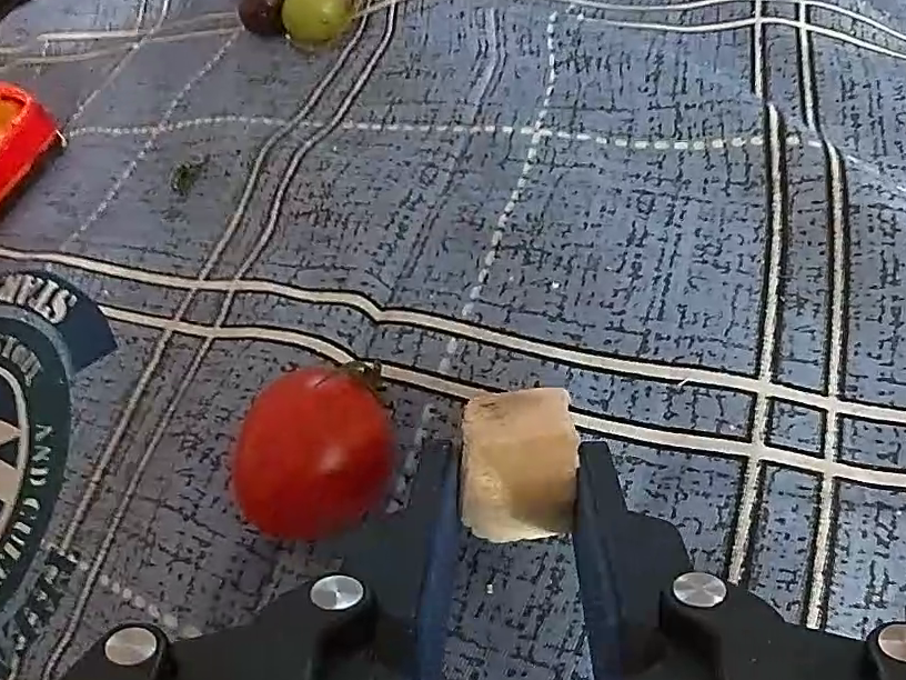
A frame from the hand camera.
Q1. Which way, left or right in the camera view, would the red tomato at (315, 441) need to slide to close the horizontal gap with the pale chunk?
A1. right

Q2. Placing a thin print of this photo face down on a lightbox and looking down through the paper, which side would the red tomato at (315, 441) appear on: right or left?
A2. right

